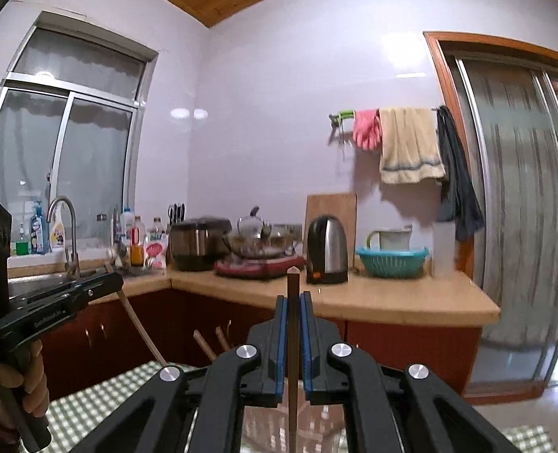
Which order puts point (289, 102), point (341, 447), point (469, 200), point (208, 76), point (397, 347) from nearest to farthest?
point (341, 447) < point (397, 347) < point (469, 200) < point (289, 102) < point (208, 76)

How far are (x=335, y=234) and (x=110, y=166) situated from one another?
150.7 centimetres

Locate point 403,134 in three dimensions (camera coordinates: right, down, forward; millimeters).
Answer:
(537, -410, 938)

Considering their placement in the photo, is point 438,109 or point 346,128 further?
point 346,128

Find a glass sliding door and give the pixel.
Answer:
(533, 219)

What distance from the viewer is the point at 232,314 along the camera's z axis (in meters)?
0.79

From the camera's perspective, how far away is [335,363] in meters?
0.07

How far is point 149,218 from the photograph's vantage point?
1.28m

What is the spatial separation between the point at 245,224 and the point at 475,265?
3.593ft

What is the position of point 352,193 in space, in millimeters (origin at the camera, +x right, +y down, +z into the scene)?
(350, -161, 1155)

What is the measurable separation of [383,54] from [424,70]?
249 mm

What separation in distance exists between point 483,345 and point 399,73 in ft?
5.25

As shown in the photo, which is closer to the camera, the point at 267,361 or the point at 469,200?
the point at 267,361

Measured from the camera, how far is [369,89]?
1091mm

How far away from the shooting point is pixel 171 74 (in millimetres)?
1514

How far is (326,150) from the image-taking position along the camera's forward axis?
121.9 cm

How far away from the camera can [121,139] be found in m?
1.42

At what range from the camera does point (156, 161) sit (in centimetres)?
149.3

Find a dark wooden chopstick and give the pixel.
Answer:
[292, 413]
